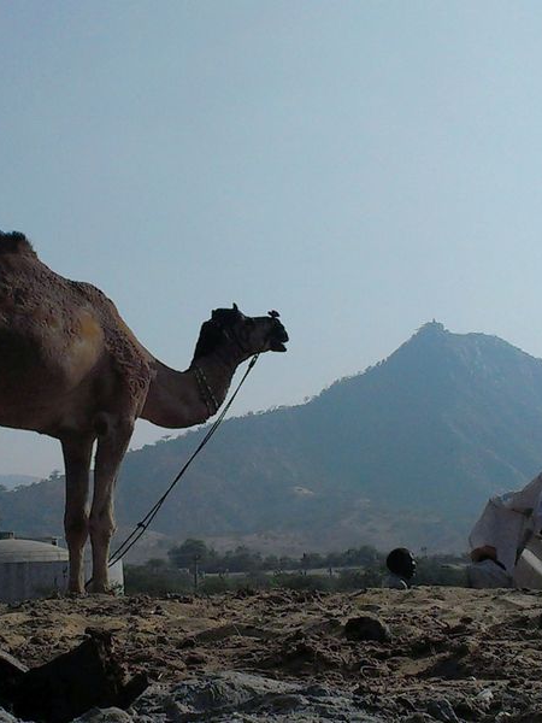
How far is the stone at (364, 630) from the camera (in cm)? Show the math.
Endpoints: (343, 628), (390, 632)
Actual span ≈ 28.3 cm
Apparent span = √((390 - 343)² + (632 - 628)²) = 47 px
Focal length ≈ 1090 px
Depth = focal length × actual span / apparent span = 1090 × 28.3 / 47 = 656.3 cm
